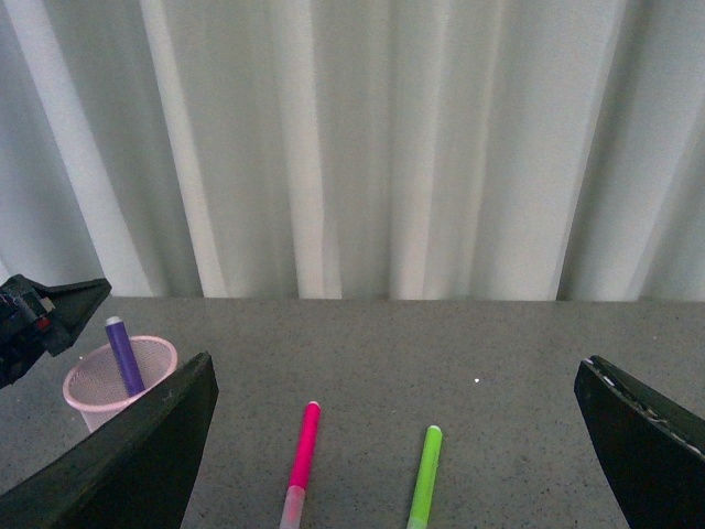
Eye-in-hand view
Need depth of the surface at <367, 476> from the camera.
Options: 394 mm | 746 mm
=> 394 mm
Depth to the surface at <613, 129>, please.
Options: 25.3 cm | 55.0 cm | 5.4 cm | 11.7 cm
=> 55.0 cm
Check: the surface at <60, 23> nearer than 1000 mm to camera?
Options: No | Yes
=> Yes
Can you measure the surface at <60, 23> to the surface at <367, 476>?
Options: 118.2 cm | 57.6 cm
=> 57.6 cm
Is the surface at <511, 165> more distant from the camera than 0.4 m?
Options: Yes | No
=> Yes
